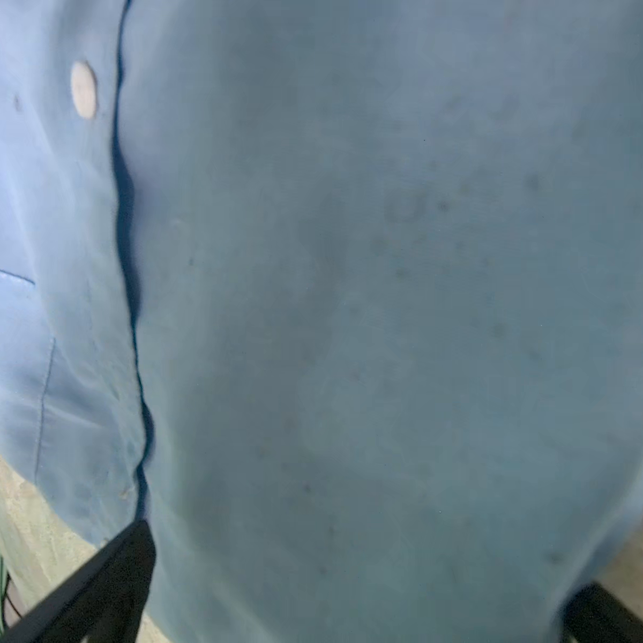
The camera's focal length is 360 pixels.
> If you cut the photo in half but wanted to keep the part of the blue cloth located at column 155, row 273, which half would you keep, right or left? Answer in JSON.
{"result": "left"}
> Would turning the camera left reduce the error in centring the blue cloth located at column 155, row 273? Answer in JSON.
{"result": "yes"}
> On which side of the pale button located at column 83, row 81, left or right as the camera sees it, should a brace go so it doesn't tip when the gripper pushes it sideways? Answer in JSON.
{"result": "left"}
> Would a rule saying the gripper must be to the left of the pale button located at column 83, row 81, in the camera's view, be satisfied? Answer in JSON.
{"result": "no"}
